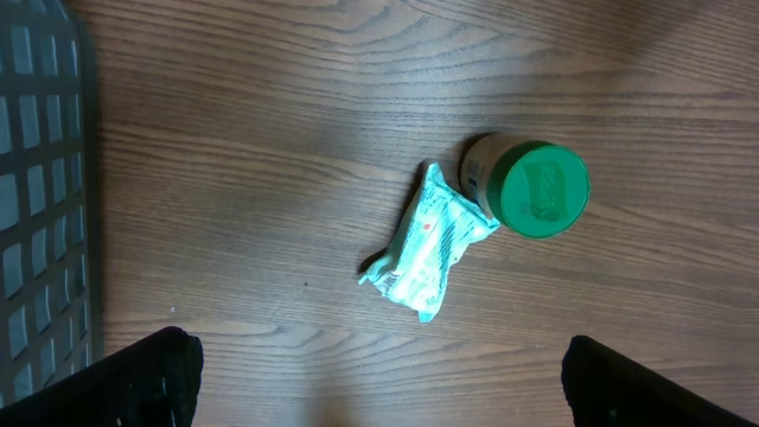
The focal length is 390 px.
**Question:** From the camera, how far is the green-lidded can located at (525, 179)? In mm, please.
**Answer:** 254 millimeters

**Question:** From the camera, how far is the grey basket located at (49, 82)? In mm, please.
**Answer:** 209 millimeters

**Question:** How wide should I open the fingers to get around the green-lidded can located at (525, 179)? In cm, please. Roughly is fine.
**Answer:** 6 centimeters

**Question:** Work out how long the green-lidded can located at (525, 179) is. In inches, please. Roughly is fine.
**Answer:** 4 inches

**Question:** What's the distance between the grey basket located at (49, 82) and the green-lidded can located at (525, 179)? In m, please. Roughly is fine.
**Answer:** 0.29 meters

